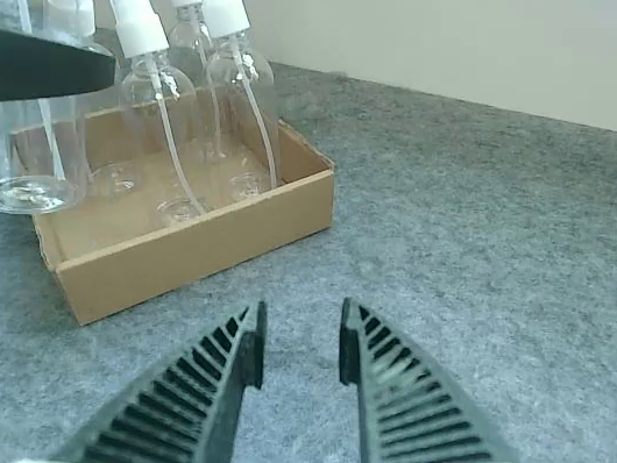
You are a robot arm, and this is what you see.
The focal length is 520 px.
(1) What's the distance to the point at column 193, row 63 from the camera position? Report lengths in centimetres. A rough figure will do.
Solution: 33 cm or so.
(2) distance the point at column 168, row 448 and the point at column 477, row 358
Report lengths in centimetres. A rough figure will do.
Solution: They're about 19 cm apart.
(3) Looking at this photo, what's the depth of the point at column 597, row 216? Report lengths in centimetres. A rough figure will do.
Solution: It's 32 cm away.
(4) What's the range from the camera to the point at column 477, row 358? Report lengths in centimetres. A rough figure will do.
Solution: The camera is 25 cm from the point at column 477, row 358.
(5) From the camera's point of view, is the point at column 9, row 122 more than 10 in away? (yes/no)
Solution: No.
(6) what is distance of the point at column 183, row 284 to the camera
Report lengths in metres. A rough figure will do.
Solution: I'd estimate 0.28 m.
